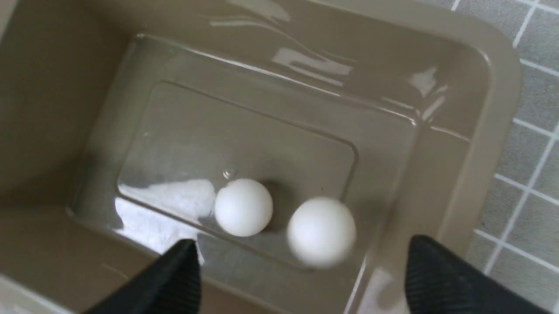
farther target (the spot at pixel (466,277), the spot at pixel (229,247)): The spot at pixel (229,247)
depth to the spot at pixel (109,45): 32.5 centimeters
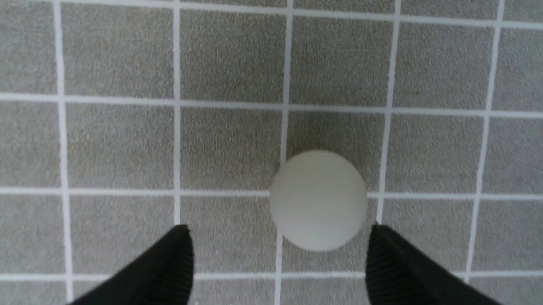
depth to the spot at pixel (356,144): 18.1 centimeters
